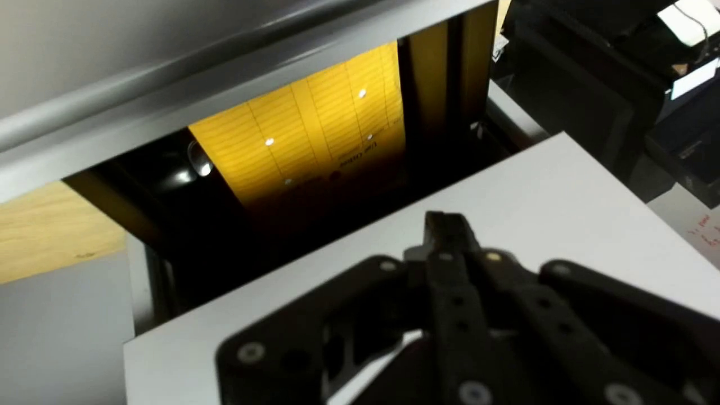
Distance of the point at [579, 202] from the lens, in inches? 12.1 inches or so.
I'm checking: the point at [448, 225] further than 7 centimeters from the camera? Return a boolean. True
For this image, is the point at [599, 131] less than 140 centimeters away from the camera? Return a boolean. True
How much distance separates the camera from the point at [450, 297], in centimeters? Looks like 9.8 centimeters.
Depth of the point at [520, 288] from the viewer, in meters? I'd estimate 0.103 meters.
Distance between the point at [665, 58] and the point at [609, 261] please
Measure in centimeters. ~56.8 centimeters
